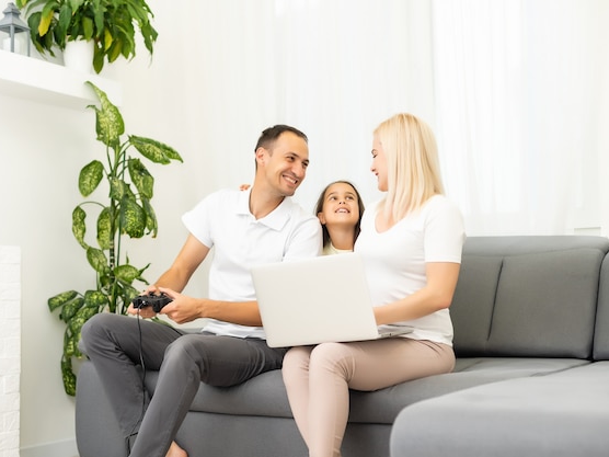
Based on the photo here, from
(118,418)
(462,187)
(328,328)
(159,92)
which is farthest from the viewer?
(159,92)

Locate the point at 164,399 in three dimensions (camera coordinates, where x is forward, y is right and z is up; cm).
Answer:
(236, -39, -48)

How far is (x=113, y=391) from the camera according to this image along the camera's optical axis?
272 centimetres

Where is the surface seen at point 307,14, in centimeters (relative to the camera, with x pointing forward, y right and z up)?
(411, 1, 104)

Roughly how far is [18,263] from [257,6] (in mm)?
1887

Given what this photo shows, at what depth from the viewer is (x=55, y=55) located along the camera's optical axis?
386 centimetres

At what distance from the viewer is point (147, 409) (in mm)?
2554

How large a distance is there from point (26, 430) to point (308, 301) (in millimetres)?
1939

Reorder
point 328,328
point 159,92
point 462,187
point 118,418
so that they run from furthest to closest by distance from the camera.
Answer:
point 159,92
point 462,187
point 118,418
point 328,328

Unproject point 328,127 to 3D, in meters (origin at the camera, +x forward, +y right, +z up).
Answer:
(4.00, 0.11, 0.48)

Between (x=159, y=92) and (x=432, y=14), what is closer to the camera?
(x=432, y=14)

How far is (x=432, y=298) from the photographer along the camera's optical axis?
7.66ft

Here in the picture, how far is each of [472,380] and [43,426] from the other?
224 centimetres

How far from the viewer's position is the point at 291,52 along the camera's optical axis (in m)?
4.18

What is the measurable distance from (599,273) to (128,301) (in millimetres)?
1986

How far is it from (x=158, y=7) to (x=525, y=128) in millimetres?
2131

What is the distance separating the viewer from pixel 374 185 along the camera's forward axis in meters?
3.82

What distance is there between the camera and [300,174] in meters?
3.00

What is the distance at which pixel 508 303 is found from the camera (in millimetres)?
2936

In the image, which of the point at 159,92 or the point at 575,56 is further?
the point at 159,92

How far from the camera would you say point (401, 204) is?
8.29 ft

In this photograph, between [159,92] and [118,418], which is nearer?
[118,418]

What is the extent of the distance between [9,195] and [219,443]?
1605 millimetres
